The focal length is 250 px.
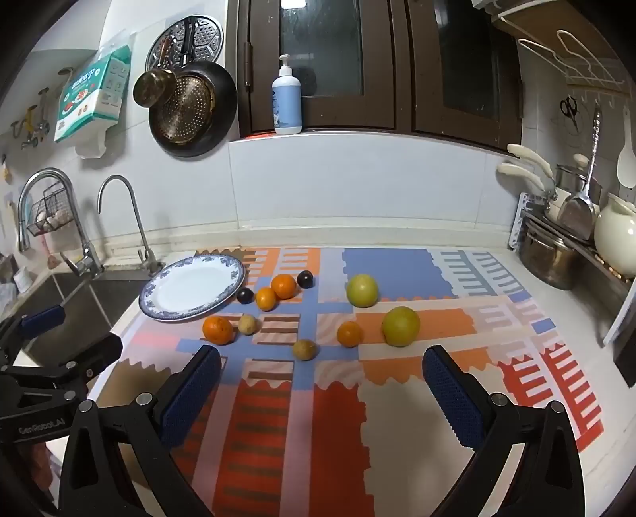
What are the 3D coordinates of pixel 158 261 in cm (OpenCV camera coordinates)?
(-41.2, -3.1, 51.9)

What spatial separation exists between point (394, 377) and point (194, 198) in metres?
0.547

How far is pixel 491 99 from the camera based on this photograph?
404 mm

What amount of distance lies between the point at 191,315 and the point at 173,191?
35.0 cm

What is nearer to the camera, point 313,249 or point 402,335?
point 402,335

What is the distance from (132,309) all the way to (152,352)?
5.88 inches

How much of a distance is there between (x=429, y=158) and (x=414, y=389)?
45.5cm

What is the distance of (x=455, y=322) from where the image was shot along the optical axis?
12.73 inches

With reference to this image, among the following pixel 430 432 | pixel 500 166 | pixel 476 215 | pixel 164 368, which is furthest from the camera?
pixel 476 215

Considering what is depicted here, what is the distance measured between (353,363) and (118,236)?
29.32 inches

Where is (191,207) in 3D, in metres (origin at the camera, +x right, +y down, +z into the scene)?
(-0.315, -0.160, 0.518)

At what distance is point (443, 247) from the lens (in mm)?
528

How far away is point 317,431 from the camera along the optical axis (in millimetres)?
203

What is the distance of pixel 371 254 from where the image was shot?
503mm

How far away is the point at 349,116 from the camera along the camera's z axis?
1.543 ft

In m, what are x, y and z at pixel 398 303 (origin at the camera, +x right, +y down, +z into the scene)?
(0.120, 0.046, 0.370)

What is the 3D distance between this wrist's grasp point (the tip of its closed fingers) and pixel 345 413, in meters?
0.140

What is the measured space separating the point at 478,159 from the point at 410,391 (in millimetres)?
521

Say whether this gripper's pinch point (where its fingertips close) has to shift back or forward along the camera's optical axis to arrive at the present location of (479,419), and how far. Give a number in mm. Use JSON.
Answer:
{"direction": "back", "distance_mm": 74}

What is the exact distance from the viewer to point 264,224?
54.3 centimetres

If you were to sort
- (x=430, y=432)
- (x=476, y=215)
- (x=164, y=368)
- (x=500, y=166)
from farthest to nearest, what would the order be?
(x=476, y=215)
(x=500, y=166)
(x=164, y=368)
(x=430, y=432)

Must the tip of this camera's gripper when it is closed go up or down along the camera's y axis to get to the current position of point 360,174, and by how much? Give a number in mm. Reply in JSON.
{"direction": "up", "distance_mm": 244}

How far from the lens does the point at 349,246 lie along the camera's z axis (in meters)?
0.540

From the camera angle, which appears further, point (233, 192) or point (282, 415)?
point (233, 192)

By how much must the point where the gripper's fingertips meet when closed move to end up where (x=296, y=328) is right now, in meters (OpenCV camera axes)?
(-0.036, 0.039, 0.201)

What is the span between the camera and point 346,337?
29.0 cm
